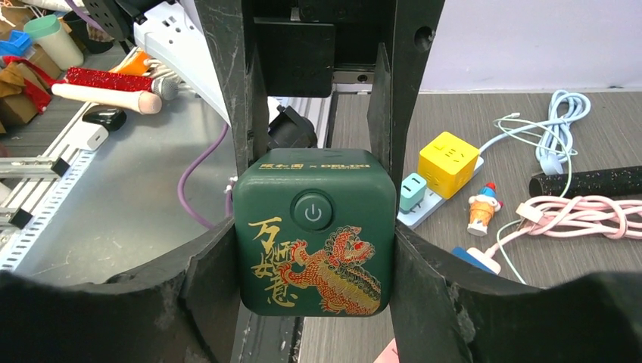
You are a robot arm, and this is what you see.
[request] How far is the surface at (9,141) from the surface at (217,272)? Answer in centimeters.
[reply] They're about 272.6 centimeters apart.
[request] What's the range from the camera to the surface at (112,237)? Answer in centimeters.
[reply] Somewhere near 53.3 centimeters.
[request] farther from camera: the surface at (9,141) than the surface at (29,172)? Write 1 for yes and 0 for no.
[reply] 1
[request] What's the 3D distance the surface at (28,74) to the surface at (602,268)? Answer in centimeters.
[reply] I get 302.8 centimeters.
